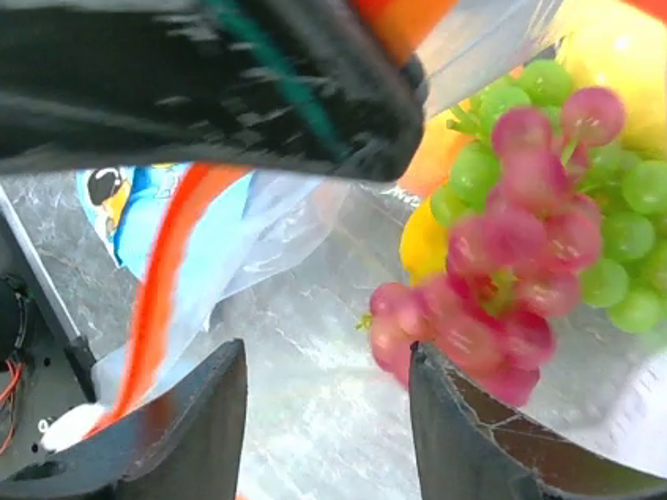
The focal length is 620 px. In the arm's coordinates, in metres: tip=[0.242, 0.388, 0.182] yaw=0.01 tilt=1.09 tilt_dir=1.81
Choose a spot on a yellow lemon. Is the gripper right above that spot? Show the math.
Yellow lemon: pixel (423, 237)
Where the gripper would land: (466, 362)
Offset right in the image: about -0.002 m
Offset up in the image: about 0.049 m
Image right, in the arm's axes = (cos(yaw), sin(yaw)) = (cos(0.01), sin(0.01)) = (1.000, 0.010)
Image up, in the arm's axes = (-sin(yaw), cos(yaw)) = (-0.010, 1.000)
Move = offset right * image right + offset up * image up = -0.002 * (1.000, 0.010) + 0.049 * (-0.010, 1.000) = (-0.002, 0.049) m
Goal = tip + move = (0.242, 0.388) + (-0.002, 0.049) = (0.240, 0.437) m
Length of the move = sqrt((-0.002)^2 + 0.049^2) = 0.049 m
Lined up (within 0.02 m)? 0.049 >= 0.02, so no
